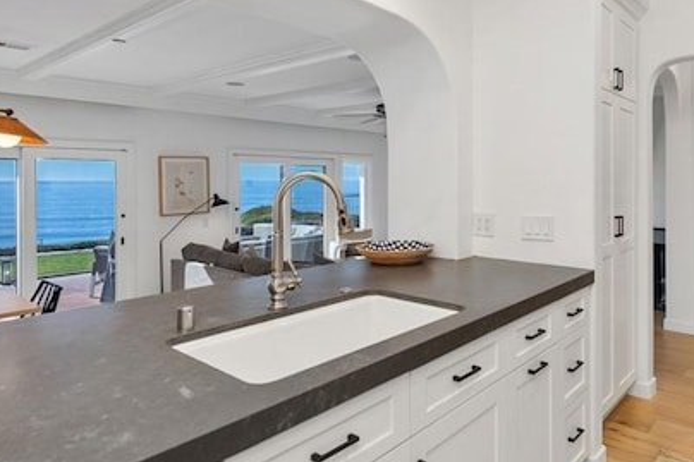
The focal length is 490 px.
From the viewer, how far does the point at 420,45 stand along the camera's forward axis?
91.4 inches

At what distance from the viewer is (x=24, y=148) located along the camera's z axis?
551cm

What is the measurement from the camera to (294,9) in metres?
2.06

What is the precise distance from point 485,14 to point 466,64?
0.93ft

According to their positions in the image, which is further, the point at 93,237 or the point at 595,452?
the point at 93,237

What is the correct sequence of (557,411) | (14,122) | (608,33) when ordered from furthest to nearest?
(14,122) → (608,33) → (557,411)

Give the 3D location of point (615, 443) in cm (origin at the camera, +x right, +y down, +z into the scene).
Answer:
(138, 109, 245)

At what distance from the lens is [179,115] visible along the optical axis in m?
6.48

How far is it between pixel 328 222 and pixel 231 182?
71.7 inches

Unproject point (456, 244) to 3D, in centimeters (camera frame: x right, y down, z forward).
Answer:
(57, 7, 252)

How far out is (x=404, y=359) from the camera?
4.03ft

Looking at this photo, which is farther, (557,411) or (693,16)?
(693,16)

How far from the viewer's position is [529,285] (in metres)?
1.89

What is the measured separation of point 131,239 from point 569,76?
5.44 metres

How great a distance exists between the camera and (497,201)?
8.14 feet

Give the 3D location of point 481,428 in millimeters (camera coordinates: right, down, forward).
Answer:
(422, 601, 1529)

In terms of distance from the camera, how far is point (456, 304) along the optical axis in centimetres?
164

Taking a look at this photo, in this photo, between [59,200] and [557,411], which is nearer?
[557,411]

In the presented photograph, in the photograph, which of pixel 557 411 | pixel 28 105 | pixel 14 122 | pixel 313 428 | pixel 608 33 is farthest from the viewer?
pixel 28 105

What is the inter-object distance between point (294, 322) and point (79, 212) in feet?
16.7

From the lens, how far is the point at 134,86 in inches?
228

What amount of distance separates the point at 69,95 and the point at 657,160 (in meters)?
6.58

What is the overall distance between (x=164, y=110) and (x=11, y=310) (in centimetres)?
317
